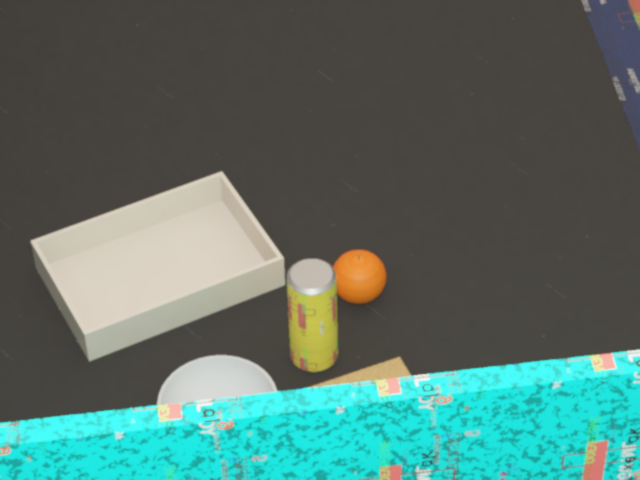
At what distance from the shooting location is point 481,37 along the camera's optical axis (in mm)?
2380

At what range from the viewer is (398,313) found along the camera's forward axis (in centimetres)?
202.9

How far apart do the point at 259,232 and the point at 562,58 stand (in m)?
0.535

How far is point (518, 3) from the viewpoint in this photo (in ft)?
7.974

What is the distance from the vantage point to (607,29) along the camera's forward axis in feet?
11.197

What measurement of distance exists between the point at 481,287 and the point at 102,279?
44.3cm

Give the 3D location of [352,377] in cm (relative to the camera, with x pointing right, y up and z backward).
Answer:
(3.5, -15.0, -192.1)

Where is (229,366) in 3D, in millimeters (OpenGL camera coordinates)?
(-99, -139, -1940)

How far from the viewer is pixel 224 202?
2155mm

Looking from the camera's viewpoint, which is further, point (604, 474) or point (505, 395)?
point (604, 474)

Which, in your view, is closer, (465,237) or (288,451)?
(288,451)

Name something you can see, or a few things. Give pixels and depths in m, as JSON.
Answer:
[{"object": "tray", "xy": [157, 264], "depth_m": 2.087}]

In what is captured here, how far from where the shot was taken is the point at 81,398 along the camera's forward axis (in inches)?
76.72

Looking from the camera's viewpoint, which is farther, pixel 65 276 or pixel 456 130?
pixel 456 130

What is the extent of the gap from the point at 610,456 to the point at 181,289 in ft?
2.750

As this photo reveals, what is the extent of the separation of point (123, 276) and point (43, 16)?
0.522 m

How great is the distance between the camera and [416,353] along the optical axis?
1985 mm

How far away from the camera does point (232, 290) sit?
2.026 meters
